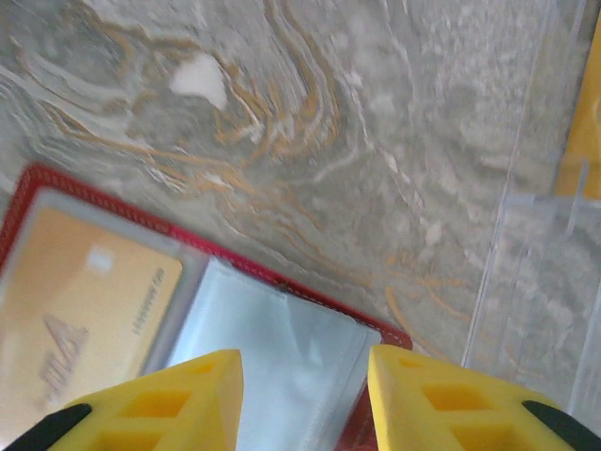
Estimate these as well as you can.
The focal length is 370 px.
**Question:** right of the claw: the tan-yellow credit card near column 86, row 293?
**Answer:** no

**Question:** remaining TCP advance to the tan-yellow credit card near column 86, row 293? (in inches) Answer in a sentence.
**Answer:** Moving straight along its axis, the tool tip reaches the level of the tan-yellow credit card near column 86, row 293 after 1.7 inches.

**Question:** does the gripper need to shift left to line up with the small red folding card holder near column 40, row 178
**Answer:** yes

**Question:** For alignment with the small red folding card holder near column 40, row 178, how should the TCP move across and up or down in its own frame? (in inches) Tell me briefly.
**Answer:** Move 3.9 inches left and 1.2 inches up.

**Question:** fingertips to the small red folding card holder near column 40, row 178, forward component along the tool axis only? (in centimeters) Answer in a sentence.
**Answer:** The forward distance from the fingertips along the approach axis to the small red folding card holder near column 40, row 178 is 6.2 centimeters.

